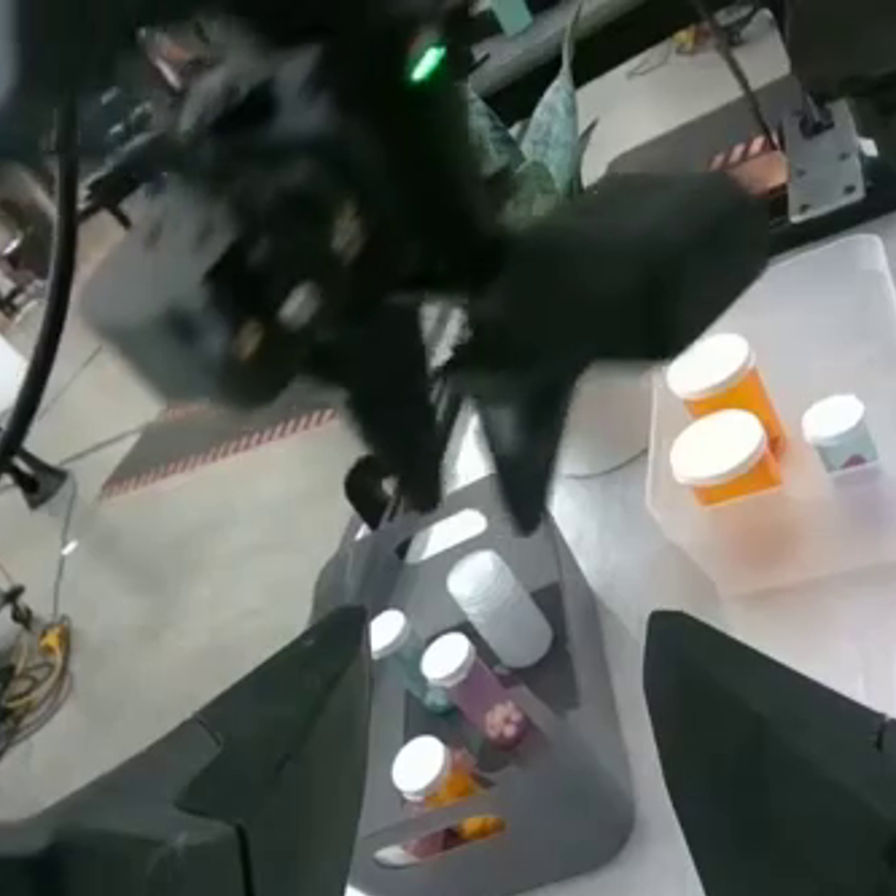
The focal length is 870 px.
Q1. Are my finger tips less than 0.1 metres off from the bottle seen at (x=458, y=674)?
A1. no

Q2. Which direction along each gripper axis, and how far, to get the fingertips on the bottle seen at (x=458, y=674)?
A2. right: 0.001 metres, down: 0.164 metres, forward: 0.258 metres

